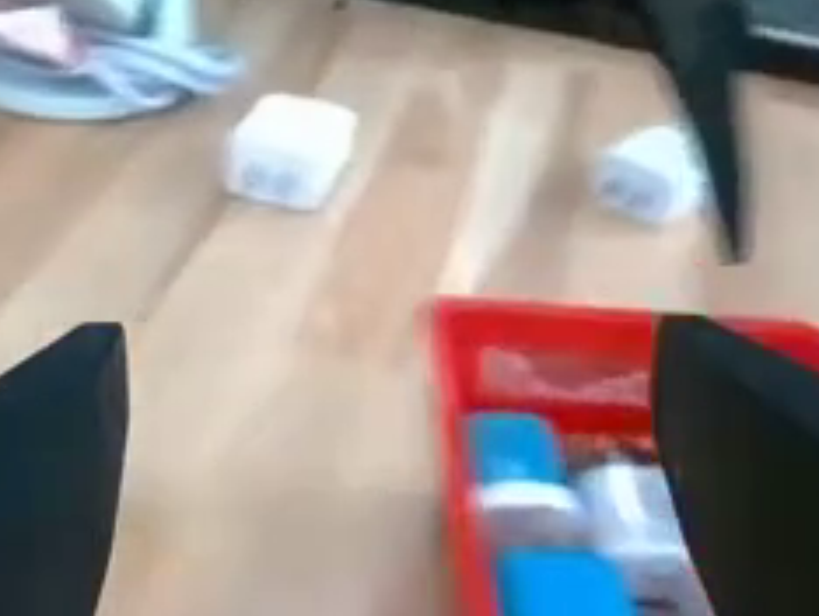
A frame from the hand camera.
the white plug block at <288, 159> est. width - 47 mm
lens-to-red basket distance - 312 mm
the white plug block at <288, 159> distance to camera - 442 mm
